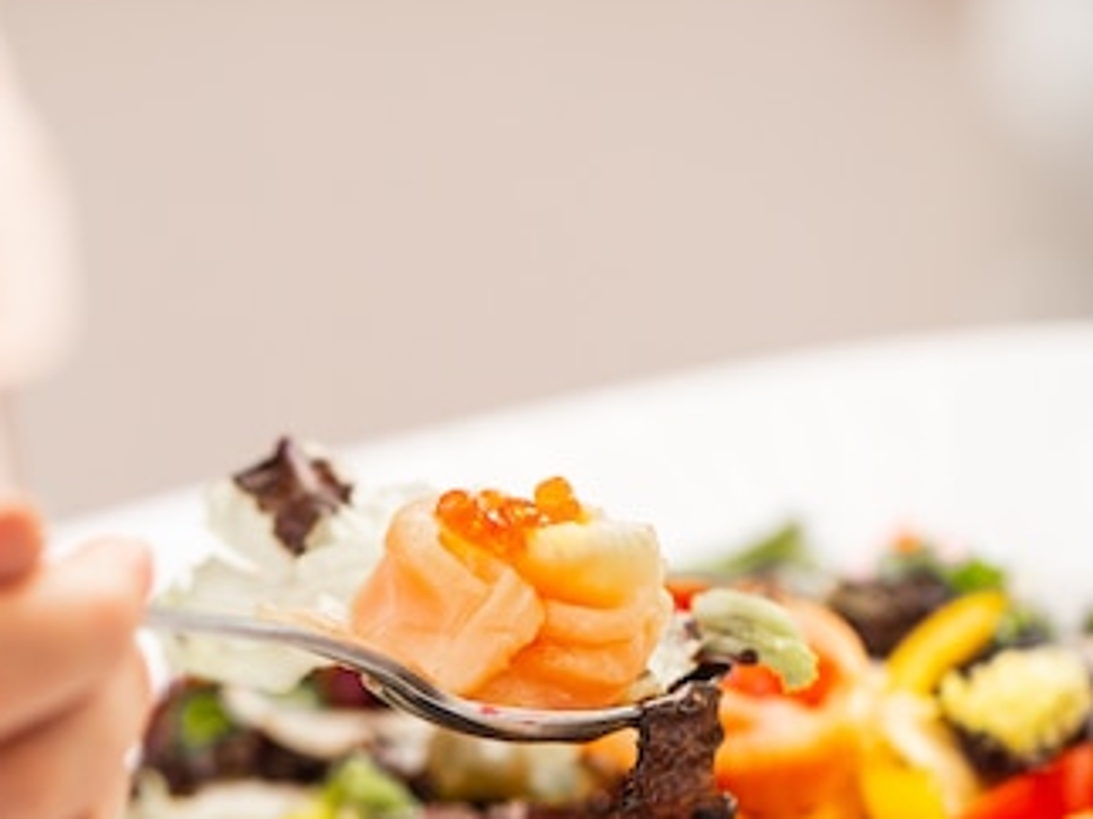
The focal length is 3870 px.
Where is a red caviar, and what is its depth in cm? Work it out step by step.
Position in the image: (505, 516)
Edge pixels: (441, 522), (583, 509)
Size in the image = sqrt((583 - 441)^2 + (522 - 509)^2) = 143 px
Actual size ≈ 2.2 cm
Depth = focal length * actual size / size in the image = 3870 * 2.2 / 143 = 59.5 cm
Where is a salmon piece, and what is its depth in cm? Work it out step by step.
Position in the image: (516, 597)
Edge pixels: (367, 580), (668, 614)
Size in the image = sqrt((668 - 367)^2 + (614 - 580)^2) = 303 px
Actual size ≈ 4.7 cm
Depth = focal length * actual size / size in the image = 3870 * 4.7 / 303 = 60.0 cm
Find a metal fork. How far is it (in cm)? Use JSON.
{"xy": [252, 627], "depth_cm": 55.2}
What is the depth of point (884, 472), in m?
0.90
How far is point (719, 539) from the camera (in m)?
0.88
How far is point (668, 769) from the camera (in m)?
0.60
